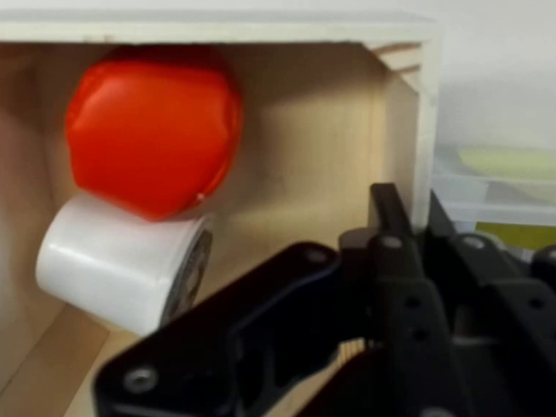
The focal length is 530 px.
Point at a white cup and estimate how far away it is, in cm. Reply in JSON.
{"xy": [121, 262], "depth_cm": 15.4}
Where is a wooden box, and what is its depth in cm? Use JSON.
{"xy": [335, 71], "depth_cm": 17.8}
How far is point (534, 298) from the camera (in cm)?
9.9
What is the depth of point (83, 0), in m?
0.305
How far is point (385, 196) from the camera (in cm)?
15.7
